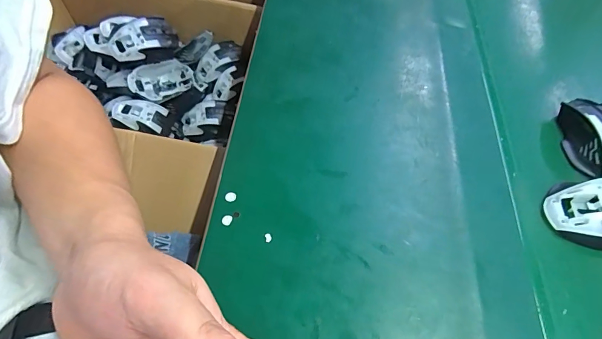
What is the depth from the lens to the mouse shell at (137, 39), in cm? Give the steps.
Opposite edges: (83, 39), (178, 39)
Physical size across the line of sight ≈ 17.3 cm
Size in the image = 178 - 83 = 95 px
Focal length ≈ 360 px
Distance = focal length * physical size / size in the image = 360 * 17.3 / 95 = 65.6 cm
